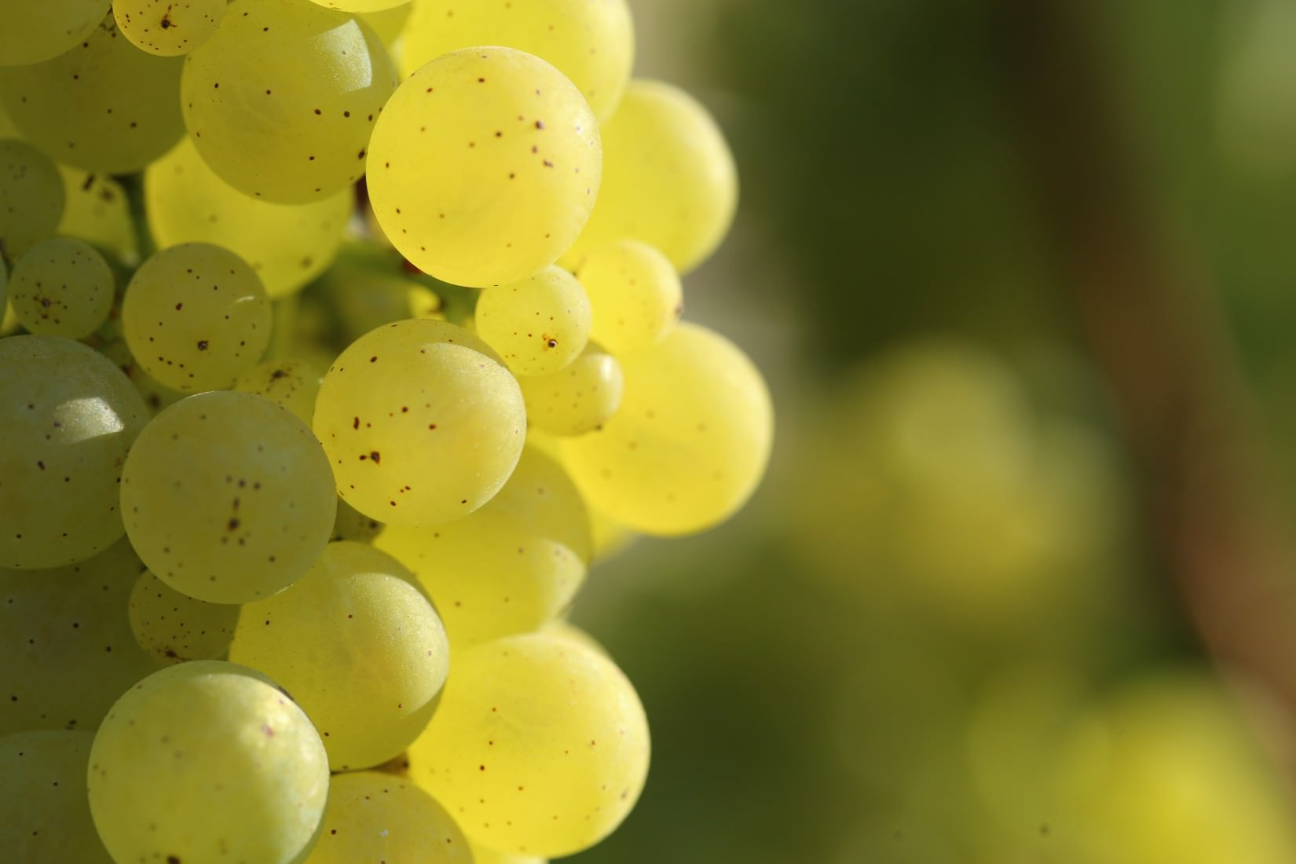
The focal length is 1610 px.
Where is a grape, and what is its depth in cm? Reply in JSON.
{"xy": [485, 167], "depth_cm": 9.7}
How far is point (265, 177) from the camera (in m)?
0.10
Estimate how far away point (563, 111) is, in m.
0.10
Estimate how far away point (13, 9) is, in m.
0.10
